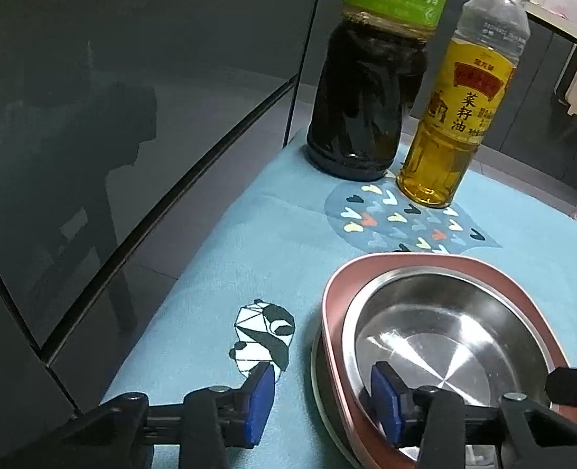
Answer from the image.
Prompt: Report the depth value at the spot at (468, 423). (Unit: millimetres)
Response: 85 mm

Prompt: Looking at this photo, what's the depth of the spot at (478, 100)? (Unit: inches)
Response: 10.1 in

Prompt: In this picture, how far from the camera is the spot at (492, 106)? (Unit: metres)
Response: 0.259 m

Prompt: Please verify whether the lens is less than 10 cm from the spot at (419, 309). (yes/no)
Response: no

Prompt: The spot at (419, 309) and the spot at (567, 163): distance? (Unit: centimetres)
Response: 168.6 cm

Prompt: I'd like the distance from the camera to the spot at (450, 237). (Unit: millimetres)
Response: 297 mm

